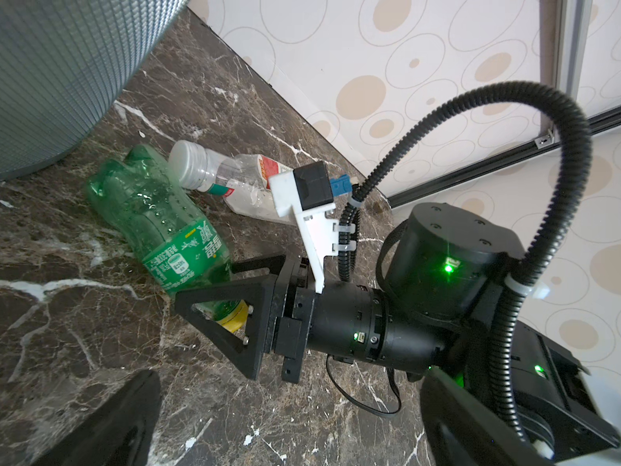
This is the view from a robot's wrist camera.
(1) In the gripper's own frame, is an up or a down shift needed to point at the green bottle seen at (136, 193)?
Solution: Up
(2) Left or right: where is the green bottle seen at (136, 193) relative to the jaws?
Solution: Left
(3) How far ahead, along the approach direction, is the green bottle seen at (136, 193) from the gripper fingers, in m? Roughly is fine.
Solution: 0.11 metres
